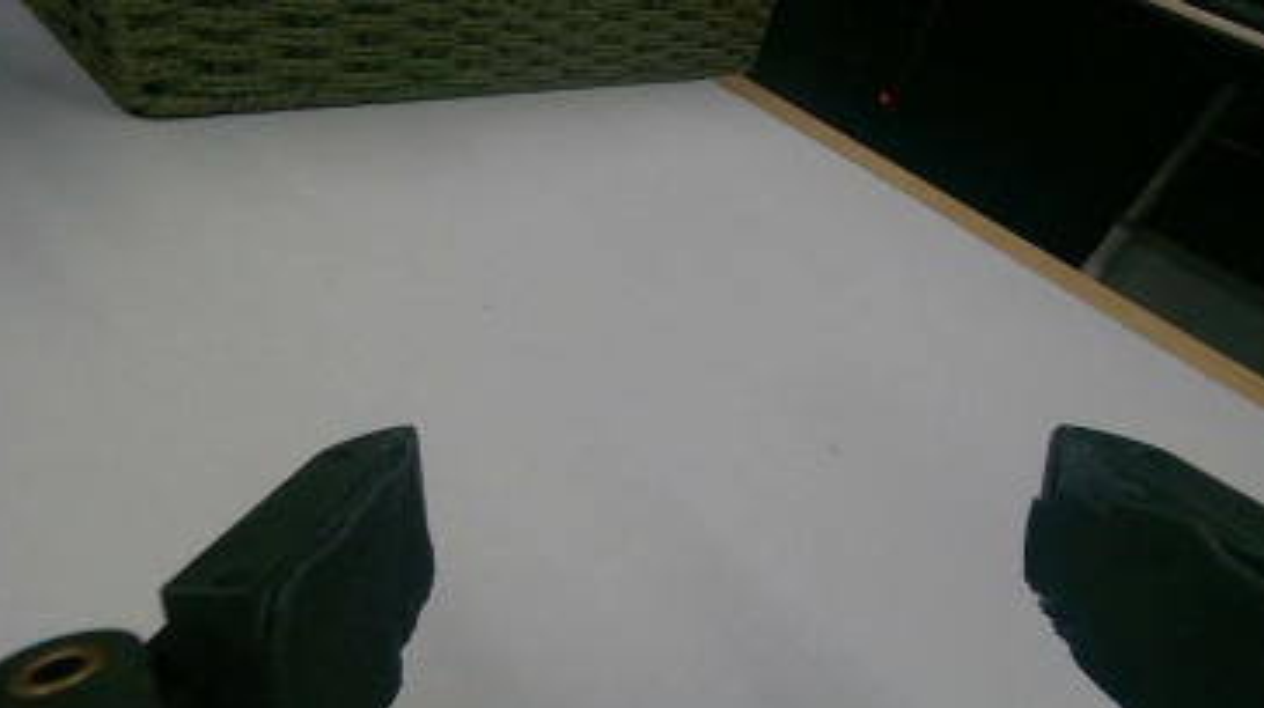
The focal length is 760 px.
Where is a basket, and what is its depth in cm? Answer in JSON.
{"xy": [178, 57], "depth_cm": 27.2}
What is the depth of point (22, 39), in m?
0.294
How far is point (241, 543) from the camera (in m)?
0.068
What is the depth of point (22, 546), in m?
0.150
